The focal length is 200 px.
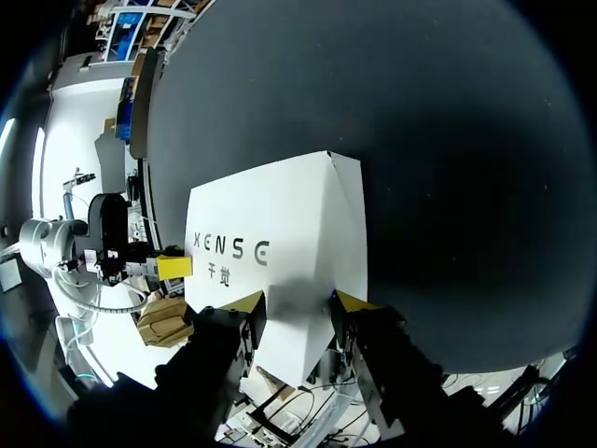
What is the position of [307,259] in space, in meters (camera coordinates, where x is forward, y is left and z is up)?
(0.102, -0.004, -0.019)

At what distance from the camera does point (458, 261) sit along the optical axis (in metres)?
0.099

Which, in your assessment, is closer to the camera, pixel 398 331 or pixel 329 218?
pixel 398 331

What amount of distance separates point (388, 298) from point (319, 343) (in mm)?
68

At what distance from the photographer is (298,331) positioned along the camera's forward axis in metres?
0.099

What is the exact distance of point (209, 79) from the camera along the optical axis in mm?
231

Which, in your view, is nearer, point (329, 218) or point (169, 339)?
point (329, 218)

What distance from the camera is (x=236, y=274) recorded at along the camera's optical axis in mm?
138

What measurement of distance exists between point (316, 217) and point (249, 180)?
0.067m

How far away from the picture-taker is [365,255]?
13.4 cm

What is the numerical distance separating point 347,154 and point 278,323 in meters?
0.124

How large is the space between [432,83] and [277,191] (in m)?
0.132

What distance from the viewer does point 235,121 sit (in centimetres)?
20.5

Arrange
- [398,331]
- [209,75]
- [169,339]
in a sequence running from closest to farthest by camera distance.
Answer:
[398,331] → [209,75] → [169,339]

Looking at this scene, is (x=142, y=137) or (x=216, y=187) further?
(x=142, y=137)

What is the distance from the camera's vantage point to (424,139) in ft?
0.328

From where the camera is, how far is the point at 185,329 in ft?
5.473

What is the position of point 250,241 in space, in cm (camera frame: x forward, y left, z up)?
(13.1, 3.4, -1.1)

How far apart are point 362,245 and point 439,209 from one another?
5.9 cm

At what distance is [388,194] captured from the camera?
0.124 m

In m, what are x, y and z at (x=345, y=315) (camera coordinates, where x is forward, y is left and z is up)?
(0.083, -0.021, -0.043)

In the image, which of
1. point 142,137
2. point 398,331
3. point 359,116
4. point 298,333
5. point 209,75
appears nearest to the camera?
point 398,331

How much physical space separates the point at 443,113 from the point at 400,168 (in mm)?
52
